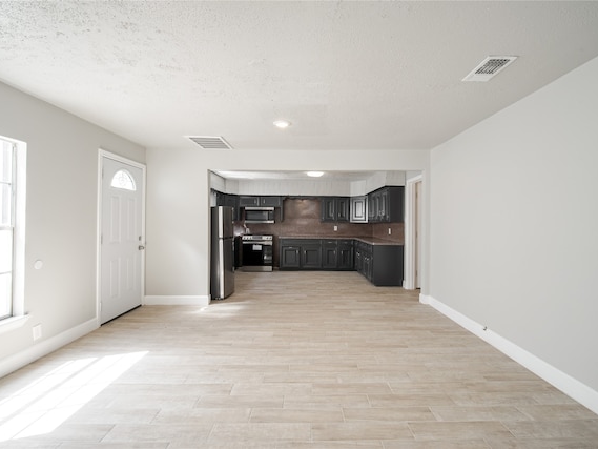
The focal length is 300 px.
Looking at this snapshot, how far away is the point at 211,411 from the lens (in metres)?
2.03

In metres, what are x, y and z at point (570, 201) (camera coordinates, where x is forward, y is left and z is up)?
(2.24, -2.02, 0.17)

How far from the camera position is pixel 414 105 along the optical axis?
286cm

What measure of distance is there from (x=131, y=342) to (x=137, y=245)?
64.2 inches

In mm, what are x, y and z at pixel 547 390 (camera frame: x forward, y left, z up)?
(2289, -1896, -1270)

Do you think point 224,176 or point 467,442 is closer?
point 467,442

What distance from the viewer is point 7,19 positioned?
1.66 metres

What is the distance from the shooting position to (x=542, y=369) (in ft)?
8.12

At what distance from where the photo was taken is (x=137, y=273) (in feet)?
14.4

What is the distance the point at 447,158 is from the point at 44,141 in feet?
15.2

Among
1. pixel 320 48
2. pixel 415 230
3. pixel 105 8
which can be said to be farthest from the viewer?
pixel 415 230

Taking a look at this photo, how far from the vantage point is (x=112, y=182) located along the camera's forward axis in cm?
387

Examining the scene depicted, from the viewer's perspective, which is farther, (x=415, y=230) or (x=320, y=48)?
(x=415, y=230)

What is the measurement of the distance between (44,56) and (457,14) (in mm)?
2606

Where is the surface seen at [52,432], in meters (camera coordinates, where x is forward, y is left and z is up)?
(1.83, 1.51, -1.27)

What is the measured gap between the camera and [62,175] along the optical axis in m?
3.03

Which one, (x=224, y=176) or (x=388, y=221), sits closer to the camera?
(x=388, y=221)

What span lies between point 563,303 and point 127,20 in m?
3.51

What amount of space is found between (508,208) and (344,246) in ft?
16.4

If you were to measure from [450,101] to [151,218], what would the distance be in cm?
421

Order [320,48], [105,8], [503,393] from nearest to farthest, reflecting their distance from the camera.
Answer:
1. [105,8]
2. [320,48]
3. [503,393]

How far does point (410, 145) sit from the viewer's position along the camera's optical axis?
4.37 meters

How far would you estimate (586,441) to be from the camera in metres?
1.77
